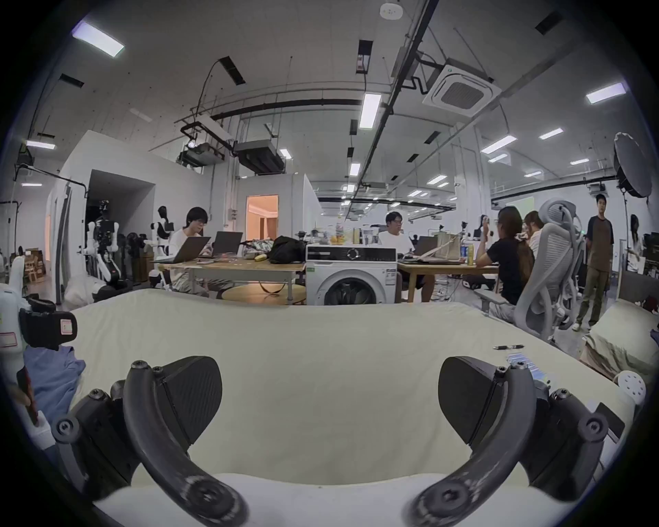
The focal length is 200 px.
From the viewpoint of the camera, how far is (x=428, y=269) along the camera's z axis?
1.148m

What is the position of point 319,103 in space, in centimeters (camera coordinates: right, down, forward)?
(-18.6, -310.8, 296.2)

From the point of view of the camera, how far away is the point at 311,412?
28.2 cm

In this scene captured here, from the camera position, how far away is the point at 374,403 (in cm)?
30.1

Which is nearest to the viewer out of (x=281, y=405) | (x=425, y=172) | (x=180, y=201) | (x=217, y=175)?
(x=281, y=405)

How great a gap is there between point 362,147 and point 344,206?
2.725m

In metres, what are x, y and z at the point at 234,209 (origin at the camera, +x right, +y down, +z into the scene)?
(-3.132, -1.787, 5.792)

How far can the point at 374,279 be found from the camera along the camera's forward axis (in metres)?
1.221

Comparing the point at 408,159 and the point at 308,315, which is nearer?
the point at 308,315

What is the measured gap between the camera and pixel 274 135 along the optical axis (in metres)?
6.132

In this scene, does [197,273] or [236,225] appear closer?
[197,273]

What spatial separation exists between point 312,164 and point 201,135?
4797 millimetres

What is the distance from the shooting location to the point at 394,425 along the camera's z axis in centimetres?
24.2

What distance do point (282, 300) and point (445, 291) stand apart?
3157mm

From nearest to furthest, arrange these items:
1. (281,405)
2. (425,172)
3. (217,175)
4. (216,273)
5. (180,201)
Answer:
(281,405)
(216,273)
(180,201)
(217,175)
(425,172)

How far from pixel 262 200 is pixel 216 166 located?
6.517ft

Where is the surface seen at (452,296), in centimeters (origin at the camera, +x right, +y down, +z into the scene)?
(217.0, 58.2, 297.9)

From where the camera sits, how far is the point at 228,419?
234mm

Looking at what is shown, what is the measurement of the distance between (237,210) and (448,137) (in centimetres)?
803.8

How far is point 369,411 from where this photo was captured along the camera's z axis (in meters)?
0.281

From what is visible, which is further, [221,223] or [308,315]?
[221,223]

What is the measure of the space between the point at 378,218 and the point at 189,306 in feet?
25.394

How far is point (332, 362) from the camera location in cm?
45.0
